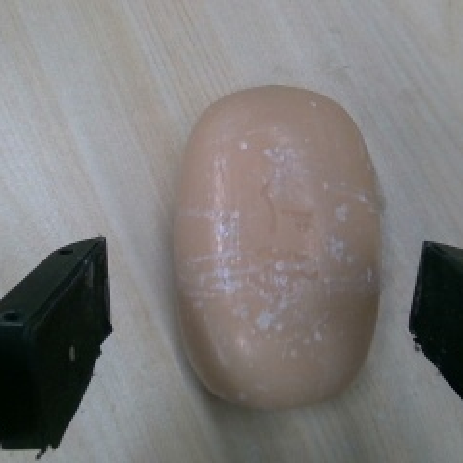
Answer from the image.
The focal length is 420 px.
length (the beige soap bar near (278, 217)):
0.092 metres.
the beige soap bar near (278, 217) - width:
0.058 metres.
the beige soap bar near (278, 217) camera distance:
0.114 metres.
